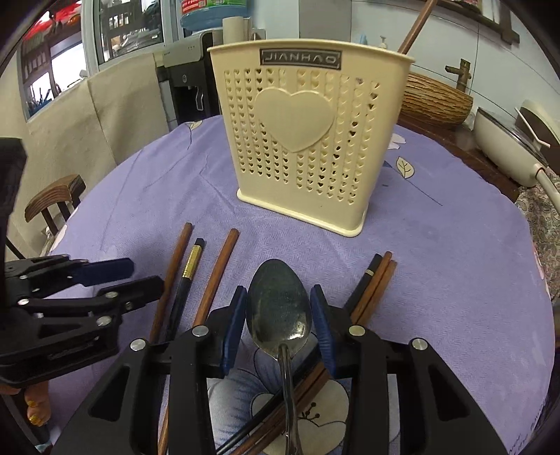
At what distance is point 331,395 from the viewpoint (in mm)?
104

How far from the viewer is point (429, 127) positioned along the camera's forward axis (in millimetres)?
430

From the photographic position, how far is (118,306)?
3.53 inches

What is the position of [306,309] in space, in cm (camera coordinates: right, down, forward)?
(1.4, 4.0, 11.2)

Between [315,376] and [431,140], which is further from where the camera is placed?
[431,140]

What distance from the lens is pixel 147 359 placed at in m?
0.057

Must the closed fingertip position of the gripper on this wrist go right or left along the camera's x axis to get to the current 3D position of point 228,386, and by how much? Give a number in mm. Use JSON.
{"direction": "left", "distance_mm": 34}

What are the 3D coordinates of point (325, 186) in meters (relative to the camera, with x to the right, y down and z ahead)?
(0.036, -0.039, 0.164)

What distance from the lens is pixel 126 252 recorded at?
7.01 inches

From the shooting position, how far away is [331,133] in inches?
4.98

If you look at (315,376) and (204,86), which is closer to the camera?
(315,376)

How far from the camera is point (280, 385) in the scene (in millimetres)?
111

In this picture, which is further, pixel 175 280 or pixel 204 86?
pixel 204 86

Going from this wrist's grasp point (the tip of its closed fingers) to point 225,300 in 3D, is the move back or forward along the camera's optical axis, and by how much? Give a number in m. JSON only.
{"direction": "forward", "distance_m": 0.021}

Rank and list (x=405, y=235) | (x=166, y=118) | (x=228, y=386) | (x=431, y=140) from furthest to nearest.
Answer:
(x=166, y=118), (x=431, y=140), (x=405, y=235), (x=228, y=386)

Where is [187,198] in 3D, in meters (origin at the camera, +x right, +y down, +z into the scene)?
(-0.105, -0.043, 0.227)

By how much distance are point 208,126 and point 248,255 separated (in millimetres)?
307

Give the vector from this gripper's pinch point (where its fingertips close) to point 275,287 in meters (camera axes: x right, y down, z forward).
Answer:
(-0.003, -0.008, -0.013)

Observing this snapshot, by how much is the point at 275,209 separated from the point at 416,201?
0.555 ft

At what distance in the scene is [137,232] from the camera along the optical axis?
19.5cm

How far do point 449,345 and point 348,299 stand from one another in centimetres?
9.7

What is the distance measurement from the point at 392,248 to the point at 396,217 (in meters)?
0.044

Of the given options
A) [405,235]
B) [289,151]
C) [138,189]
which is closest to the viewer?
[289,151]

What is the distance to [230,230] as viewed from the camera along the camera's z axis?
0.640 ft

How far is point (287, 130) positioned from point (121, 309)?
0.159 m

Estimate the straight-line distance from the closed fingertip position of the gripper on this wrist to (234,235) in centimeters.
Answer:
7.9

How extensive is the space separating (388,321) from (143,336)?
0.606 ft
